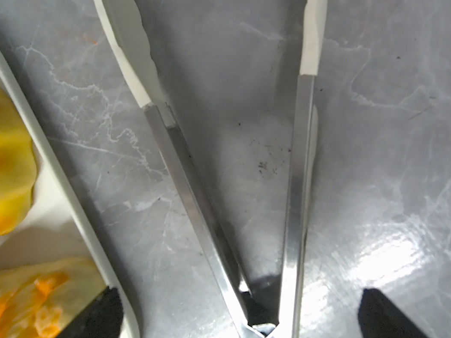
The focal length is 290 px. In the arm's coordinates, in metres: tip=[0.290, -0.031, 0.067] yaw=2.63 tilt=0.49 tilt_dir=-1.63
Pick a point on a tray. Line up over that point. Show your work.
Tray: at (54, 234)
Going straight down, the gripper lands at: (259, 239)
Offset right in the image ~ -0.119 m
Offset up in the image ~ -0.004 m
Image right, in the arm's axes = (cos(yaw), sin(yaw)) = (cos(2.63), sin(2.63)) = (-0.872, 0.490)
Image up, in the arm's axes = (-sin(yaw), cos(yaw)) = (-0.490, -0.872)
Move = offset right * image right + offset up * image up = -0.119 * (-0.872, 0.490) + (-0.004) * (-0.490, -0.872) = (0.106, -0.055) m
Target = tip + move = (0.290, -0.031) + (0.106, -0.055) = (0.396, -0.086) m
Distance to move = sqrt(0.106**2 + (-0.055)**2) = 0.119 m
Lined up to begin with (within 0.02 m)? 0.119 >= 0.02, so no
